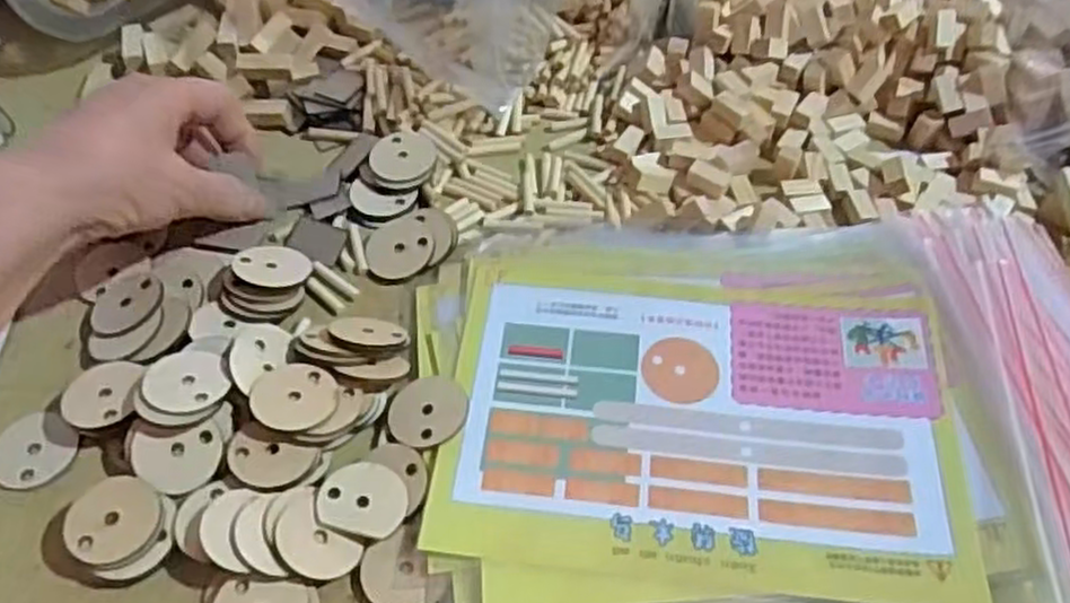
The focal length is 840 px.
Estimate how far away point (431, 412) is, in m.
0.363
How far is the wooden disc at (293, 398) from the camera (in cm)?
35.3
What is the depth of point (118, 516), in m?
0.324
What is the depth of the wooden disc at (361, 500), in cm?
33.8
